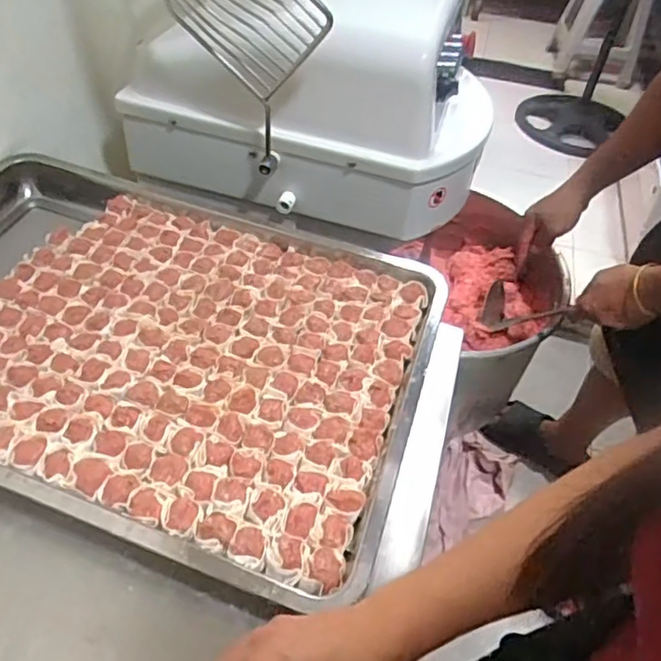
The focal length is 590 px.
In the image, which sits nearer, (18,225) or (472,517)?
(18,225)

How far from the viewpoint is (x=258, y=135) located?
31.21 inches

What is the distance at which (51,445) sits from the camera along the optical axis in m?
0.511

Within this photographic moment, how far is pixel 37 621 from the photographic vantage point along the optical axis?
0.452 metres

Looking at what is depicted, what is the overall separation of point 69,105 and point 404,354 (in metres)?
0.644

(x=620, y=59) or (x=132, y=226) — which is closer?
(x=132, y=226)

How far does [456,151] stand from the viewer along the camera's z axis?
77.8 cm

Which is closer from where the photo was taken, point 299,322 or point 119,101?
point 299,322

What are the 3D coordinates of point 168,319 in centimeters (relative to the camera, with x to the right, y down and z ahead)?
(-17.0, -1.2, 61.7)

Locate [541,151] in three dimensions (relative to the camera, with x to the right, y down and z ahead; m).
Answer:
(0.807, -0.689, 2.242)

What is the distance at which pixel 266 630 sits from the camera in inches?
15.18

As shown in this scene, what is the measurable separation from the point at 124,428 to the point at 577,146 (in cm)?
227.9

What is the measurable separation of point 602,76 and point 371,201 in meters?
2.214

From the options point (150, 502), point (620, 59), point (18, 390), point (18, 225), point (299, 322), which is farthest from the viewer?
point (620, 59)

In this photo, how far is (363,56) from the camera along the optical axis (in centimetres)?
67.8

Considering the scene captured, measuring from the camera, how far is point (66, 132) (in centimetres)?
86.4

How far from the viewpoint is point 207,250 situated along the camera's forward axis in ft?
2.255

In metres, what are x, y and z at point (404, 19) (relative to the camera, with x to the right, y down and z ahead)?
(0.121, -0.506, 0.929)

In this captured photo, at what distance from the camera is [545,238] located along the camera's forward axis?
0.989 m

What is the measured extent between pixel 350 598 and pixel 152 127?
2.250 feet

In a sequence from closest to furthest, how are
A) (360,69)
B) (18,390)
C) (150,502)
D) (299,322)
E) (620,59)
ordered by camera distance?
(150,502)
(18,390)
(299,322)
(360,69)
(620,59)

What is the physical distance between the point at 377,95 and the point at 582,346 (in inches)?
49.92

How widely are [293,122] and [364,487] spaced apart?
0.481 m
